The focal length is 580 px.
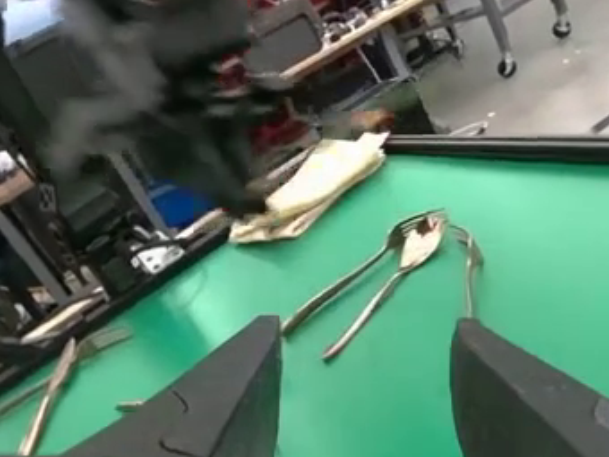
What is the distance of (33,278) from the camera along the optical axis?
2.780 meters

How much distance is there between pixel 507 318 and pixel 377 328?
0.324 ft

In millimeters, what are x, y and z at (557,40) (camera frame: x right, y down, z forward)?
(1784, -1323, 4053)

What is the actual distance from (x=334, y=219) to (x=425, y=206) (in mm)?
126

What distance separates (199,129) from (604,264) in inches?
10.66

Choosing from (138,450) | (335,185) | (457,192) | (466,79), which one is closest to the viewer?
(138,450)

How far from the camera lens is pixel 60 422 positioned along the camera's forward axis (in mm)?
553

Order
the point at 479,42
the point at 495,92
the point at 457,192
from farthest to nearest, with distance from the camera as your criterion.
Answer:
1. the point at 479,42
2. the point at 495,92
3. the point at 457,192

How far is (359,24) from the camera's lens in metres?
3.322

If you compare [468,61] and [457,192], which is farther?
[468,61]

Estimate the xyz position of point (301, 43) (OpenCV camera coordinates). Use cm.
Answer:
(-1.4, -101.0, 318.5)

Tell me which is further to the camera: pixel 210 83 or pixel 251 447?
pixel 210 83

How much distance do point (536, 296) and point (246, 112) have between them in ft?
0.748

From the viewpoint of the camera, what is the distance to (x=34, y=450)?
1.727 feet

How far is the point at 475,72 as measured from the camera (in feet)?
14.248

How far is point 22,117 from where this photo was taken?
0.634 m

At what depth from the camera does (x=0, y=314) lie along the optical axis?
8.589 feet

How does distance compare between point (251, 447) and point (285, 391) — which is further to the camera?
point (285, 391)

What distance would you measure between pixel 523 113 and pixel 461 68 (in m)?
1.502

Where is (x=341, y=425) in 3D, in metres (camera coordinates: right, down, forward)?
(0.023, 0.121, 0.354)

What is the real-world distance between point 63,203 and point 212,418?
659 mm

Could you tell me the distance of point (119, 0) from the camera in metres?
0.376

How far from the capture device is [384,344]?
0.405 m
